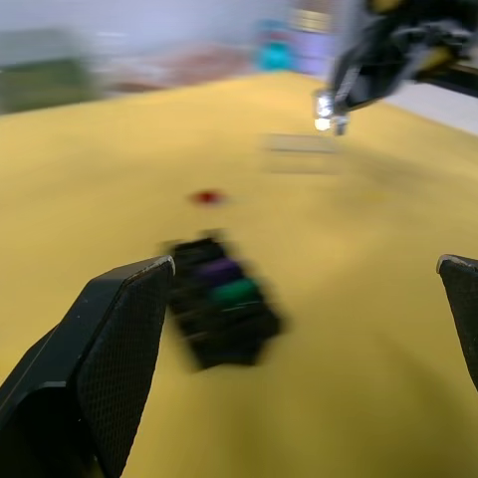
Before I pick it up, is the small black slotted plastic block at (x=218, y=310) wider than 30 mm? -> Yep
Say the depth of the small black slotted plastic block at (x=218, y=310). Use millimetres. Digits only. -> 186
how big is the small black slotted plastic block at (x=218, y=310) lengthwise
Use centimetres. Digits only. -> 7
